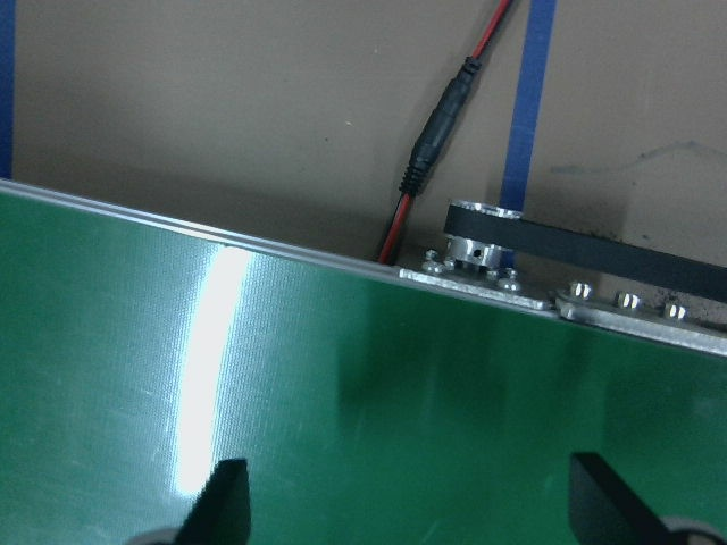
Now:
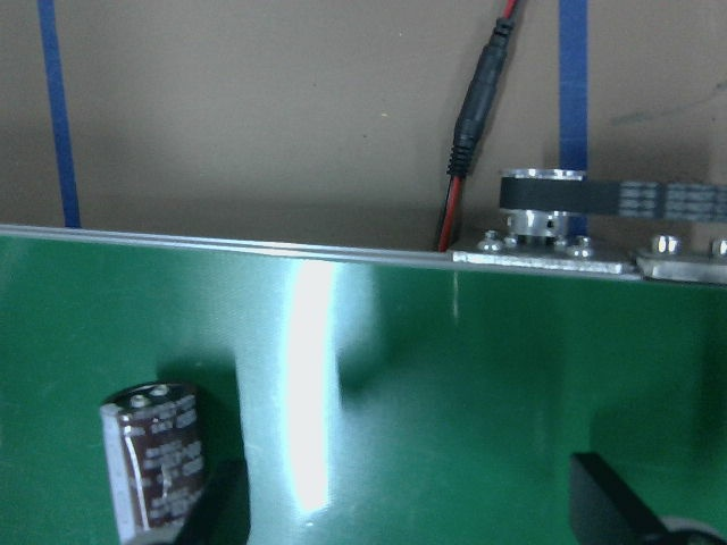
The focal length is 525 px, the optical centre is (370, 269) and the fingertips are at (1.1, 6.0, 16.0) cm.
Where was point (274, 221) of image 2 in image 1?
[222, 206]
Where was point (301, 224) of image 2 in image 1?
[250, 213]
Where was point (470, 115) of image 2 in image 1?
[429, 140]
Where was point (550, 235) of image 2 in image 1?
[484, 264]
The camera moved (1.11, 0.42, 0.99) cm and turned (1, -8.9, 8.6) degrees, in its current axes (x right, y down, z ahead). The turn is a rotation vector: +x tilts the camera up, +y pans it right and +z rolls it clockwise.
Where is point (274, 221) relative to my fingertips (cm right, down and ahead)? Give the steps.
In image 1: (222, 206)
Lens distortion: small
With the camera's turn undone = (222, 206) rotated by (-1, 8.9, -8.6) degrees = (300, 233)
Disparity in x = 300 - 274 = 26 px
Pixels from centre = 300 - 370 = -70 px
Depth = (focal length * move right - pixels from centre * move ahead) / disparity = (525 * 1.11 - (-70) * 0.99) / 26 = (582.75 - (-69.3)) / 26 = 652.05 / 26 = 25.1 cm
Right of the camera = (x - centre x) * depth / focal length = (274 - 370) * 25.1 / 525 = -4.6 cm
Down from the camera = (y - centre y) * depth / focal length = (221 - 269) * 25.1 / 525 = -2.3 cm
Offset = (right, down, depth) - fingertips = (-4.6, -2.3, 25.1) - (1.1, 6.0, 16.0) = (-5.7, -8.3, 9.1) cm
Between the fingers? no
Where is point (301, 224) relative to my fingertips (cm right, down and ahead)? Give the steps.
In image 1: (250, 213)
Lens distortion: small
With the camera's turn undone = (250, 213) rotated by (-1, 8.9, -8.6) degrees = (327, 236)
Disparity in x = 327 - 301 = 26 px
Pixels from centre = 327 - 370 = -43 px
Depth = (focal length * move right - pixels from centre * move ahead) / disparity = (525 * 1.11 - (-43) * 0.99) / 26 = (582.75 - (-42.57)) / 26 = 625.32 / 26 = 24.1 cm
Right of the camera = (x - centre x) * depth / focal length = (301 - 370) * 24.1 / 525 = -3.2 cm
Down from the camera = (y - centre y) * depth / focal length = (224 - 269) * 24.1 / 525 = -2.1 cm
Offset = (right, down, depth) - fingertips = (-3.2, -2.1, 24.1) - (1.1, 6.0, 16.0) = (-4.3, -8.1, 8.1) cm
Between the fingers? no
